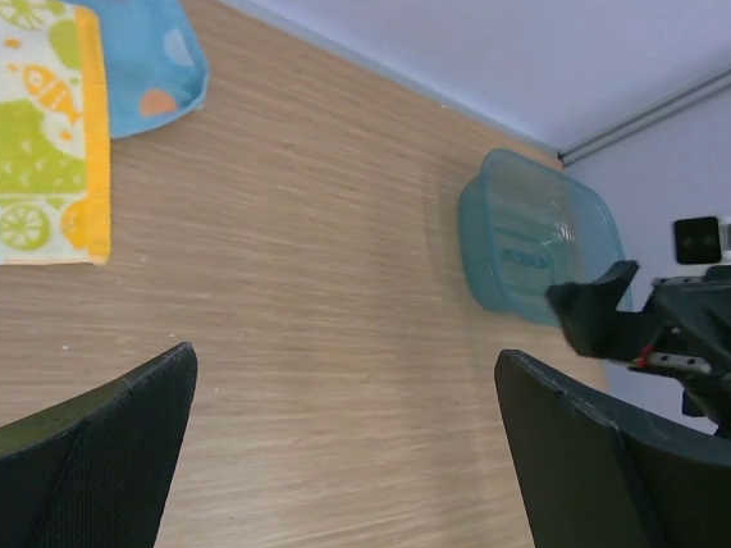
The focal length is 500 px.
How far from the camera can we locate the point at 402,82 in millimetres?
747

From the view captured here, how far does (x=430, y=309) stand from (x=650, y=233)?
0.50 m

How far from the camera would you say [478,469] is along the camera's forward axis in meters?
0.61

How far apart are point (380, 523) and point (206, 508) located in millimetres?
188

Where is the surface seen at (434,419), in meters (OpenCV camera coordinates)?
(0.082, 0.173, 0.593)

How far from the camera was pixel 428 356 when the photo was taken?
61.7 centimetres

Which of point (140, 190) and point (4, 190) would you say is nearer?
point (4, 190)

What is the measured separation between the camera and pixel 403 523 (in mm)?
524

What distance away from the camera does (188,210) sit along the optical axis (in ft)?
1.56

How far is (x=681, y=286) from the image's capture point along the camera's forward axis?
0.33 metres

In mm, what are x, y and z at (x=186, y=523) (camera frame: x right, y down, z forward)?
(-145, 201, 396)

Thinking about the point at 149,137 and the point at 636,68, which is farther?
the point at 636,68

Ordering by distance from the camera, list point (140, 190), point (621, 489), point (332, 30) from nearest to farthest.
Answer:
point (621, 489)
point (140, 190)
point (332, 30)

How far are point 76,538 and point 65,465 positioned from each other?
0.045 feet

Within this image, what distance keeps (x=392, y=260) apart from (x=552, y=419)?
522 mm

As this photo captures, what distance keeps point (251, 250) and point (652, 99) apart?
0.77m

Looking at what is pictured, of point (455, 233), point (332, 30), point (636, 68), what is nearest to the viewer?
point (332, 30)

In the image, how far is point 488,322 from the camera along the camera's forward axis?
0.71 metres

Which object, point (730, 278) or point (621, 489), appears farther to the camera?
point (730, 278)

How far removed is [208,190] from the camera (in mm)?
495

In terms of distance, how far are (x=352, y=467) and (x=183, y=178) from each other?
1.089 feet

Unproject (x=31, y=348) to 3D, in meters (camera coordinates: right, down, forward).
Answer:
(-0.248, 0.055, 0.365)

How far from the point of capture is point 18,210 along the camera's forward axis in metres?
0.38
